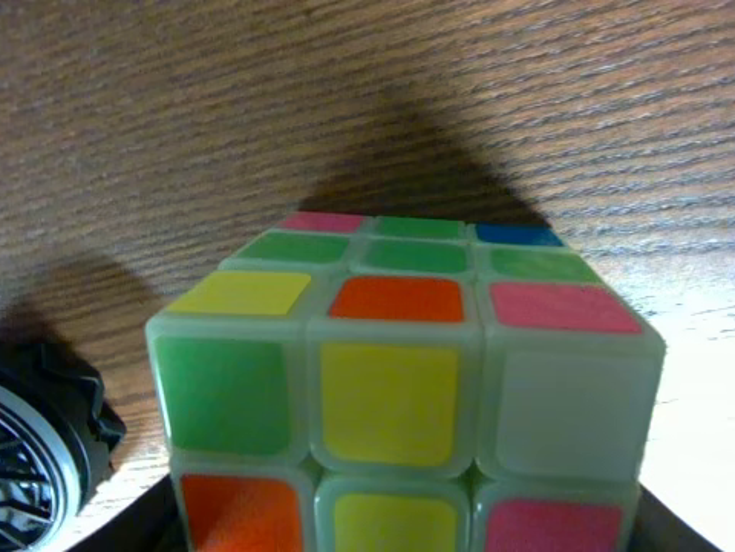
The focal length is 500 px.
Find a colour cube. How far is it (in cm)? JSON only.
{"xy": [406, 362], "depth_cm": 5.5}
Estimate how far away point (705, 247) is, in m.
0.101
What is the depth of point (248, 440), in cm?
6.0
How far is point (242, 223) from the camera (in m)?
0.111
